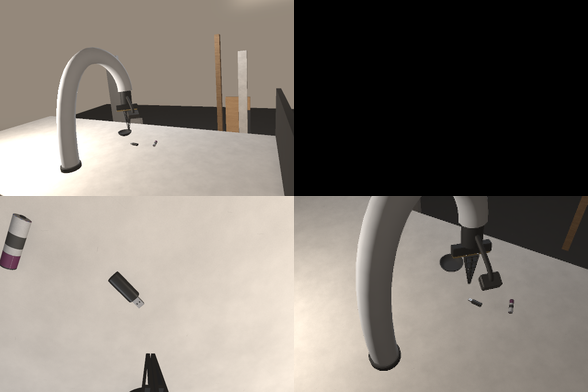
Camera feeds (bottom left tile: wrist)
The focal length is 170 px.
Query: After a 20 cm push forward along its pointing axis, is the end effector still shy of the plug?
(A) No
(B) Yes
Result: A
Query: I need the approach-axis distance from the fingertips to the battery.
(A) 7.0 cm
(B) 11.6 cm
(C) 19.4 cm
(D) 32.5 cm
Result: A
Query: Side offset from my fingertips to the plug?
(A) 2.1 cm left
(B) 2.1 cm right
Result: A
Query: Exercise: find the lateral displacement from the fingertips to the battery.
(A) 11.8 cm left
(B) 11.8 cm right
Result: A
